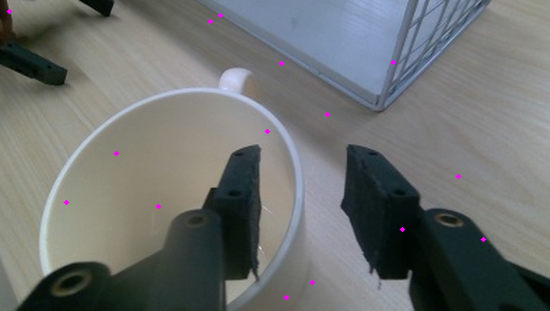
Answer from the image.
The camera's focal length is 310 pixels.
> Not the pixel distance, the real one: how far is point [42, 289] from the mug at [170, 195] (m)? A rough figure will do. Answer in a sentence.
The vector from point [42, 289] to the mug at [170, 195] has a length of 0.10 metres.
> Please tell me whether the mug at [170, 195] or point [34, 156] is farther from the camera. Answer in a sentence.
Measured from the camera, the farther of the mug at [170, 195] and point [34, 156] is point [34, 156].
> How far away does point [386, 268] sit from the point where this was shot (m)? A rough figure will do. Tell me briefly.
The image puts point [386, 268] at a depth of 0.08 metres.
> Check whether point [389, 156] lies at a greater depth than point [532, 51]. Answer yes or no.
no
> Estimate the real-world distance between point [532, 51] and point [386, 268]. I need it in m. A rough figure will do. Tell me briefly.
Point [532, 51] and point [386, 268] sit about 0.25 metres from each other.
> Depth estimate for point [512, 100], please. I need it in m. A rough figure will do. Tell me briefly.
The scene depth at point [512, 100] is 0.21 metres.
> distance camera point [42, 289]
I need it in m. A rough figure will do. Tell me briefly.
Point [42, 289] sits 0.05 metres from the camera.
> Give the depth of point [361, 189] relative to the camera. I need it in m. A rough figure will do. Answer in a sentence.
Seen from the camera, point [361, 189] lies at a depth of 0.09 metres.
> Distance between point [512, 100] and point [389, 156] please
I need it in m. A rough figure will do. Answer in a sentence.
A straight line from point [512, 100] to point [389, 156] would be 0.10 metres long.
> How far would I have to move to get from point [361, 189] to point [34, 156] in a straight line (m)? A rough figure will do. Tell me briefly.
The distance separating point [361, 189] and point [34, 156] is roughly 0.24 metres.
